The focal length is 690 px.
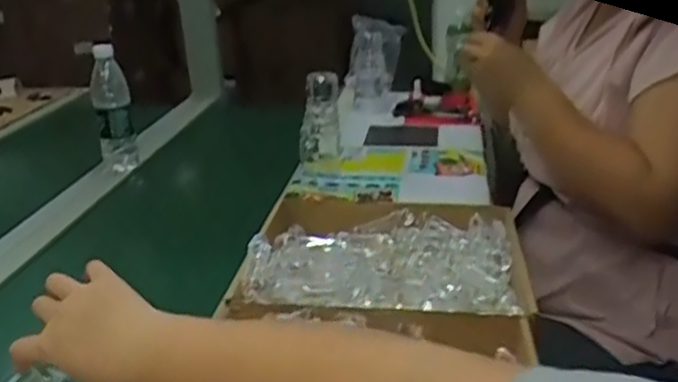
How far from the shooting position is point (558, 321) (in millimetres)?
931

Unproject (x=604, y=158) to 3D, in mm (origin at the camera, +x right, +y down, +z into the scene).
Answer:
(312, -38, 808)

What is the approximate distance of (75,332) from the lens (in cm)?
49.3

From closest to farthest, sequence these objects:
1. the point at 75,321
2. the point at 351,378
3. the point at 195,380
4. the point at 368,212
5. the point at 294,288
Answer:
the point at 351,378 → the point at 195,380 → the point at 75,321 → the point at 294,288 → the point at 368,212

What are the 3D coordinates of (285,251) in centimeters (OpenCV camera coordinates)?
(-6.5, 7.4, 83.6)

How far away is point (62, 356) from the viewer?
0.49m

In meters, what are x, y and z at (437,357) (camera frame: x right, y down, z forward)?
(0.049, 0.082, 0.340)

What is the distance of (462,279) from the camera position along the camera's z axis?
0.79m

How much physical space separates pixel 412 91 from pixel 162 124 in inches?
28.35

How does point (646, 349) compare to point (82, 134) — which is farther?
point (82, 134)

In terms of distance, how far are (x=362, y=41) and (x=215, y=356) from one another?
130.8 cm

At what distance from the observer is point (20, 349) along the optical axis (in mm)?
527

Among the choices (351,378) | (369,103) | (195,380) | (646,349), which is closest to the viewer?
(351,378)

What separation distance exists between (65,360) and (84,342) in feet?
0.07

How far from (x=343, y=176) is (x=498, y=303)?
52.3 centimetres

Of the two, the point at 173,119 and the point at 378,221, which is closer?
the point at 378,221

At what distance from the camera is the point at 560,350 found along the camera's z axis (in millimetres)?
929

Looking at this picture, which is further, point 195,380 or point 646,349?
point 646,349

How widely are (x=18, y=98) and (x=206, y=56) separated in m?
0.53

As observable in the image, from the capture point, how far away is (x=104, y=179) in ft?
4.18

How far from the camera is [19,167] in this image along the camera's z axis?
70.42 inches

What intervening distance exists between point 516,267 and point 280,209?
34.6cm

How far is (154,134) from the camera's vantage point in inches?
78.66
